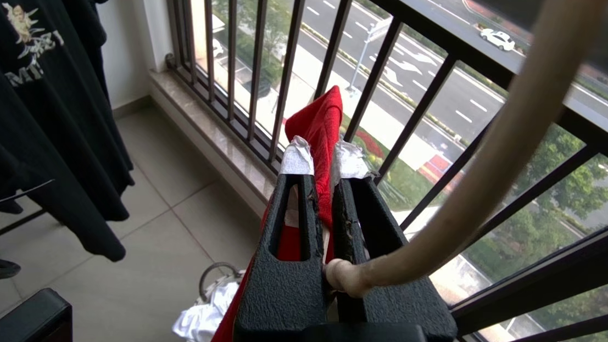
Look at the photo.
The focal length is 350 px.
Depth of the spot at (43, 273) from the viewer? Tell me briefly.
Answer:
About 1.31 metres from the camera.
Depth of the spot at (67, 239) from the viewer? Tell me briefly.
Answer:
About 1.39 metres from the camera.
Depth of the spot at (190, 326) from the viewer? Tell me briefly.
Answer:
About 0.98 metres from the camera.
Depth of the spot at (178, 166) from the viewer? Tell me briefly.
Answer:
About 1.65 metres from the camera.
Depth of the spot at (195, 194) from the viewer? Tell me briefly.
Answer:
About 1.58 metres from the camera.
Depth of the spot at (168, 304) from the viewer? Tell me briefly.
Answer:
About 1.32 metres from the camera.
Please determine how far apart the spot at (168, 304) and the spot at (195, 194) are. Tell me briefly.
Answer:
~0.48 metres
